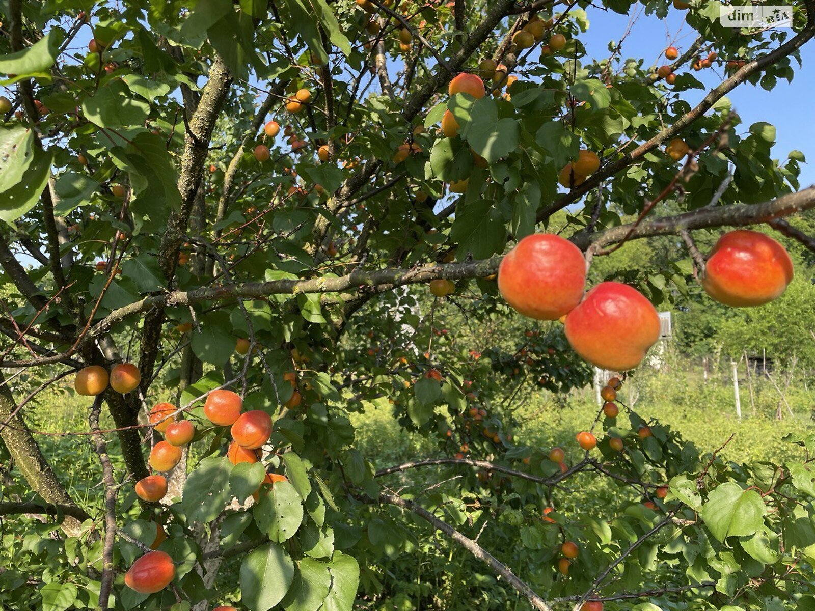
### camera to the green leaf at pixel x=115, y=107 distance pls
0.565m

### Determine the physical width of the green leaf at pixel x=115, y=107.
0.065m

